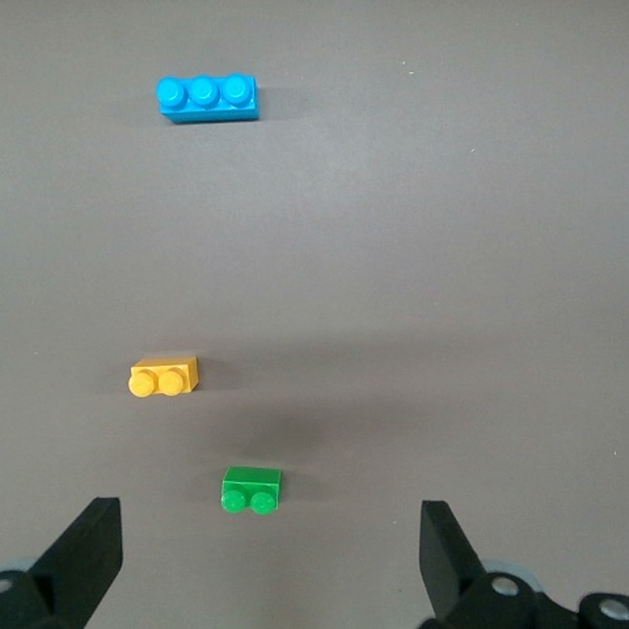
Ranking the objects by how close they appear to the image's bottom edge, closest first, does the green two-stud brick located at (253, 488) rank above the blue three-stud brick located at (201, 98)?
yes
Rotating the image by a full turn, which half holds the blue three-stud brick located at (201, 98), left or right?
left
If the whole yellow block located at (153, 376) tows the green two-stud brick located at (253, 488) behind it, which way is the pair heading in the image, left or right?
left
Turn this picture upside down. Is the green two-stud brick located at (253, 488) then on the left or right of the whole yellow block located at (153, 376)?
left
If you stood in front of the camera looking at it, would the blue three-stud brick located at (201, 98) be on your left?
no
